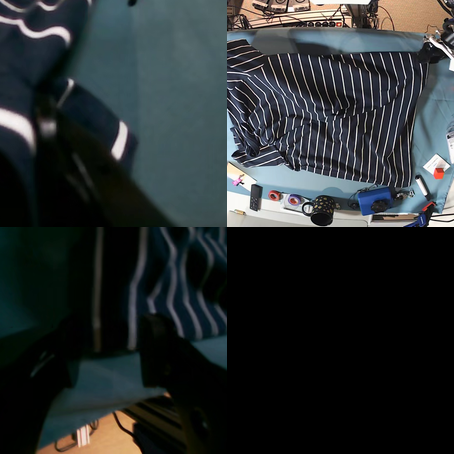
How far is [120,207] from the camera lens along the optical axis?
0.236 feet

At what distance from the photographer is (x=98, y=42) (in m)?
0.265

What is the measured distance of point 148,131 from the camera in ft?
0.799

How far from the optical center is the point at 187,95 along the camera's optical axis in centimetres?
24.6

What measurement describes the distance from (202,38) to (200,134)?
0.195 feet

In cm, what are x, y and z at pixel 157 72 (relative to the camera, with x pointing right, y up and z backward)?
(2.5, 2.5, -25.3)

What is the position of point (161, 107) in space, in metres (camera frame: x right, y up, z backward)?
(0.027, 0.004, -0.247)

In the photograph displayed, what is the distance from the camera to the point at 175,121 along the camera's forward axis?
0.243 metres

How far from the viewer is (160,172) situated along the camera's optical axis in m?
0.236

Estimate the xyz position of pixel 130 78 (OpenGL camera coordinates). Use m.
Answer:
(0.009, 0.022, -0.255)

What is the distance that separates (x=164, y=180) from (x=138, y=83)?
62 millimetres

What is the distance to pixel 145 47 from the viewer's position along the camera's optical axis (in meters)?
0.258

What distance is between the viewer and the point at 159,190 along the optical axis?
233mm

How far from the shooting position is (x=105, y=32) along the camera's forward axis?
266mm
